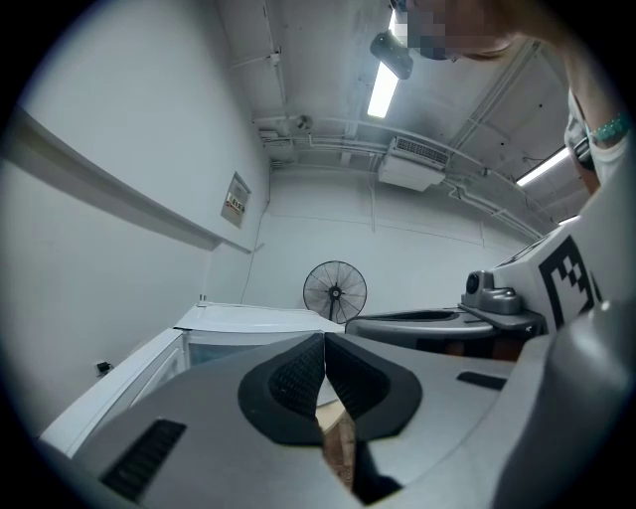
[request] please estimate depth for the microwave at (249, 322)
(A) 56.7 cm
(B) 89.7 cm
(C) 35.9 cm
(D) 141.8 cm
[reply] C
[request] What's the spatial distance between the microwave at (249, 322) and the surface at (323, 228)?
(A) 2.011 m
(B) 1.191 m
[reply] A
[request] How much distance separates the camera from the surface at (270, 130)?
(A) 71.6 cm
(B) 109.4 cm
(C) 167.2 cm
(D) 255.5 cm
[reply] C
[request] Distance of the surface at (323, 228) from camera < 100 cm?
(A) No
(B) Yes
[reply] A
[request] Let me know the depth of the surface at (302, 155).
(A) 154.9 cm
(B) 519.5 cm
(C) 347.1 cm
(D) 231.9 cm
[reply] D
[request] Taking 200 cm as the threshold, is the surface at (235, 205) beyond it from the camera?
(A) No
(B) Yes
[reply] A
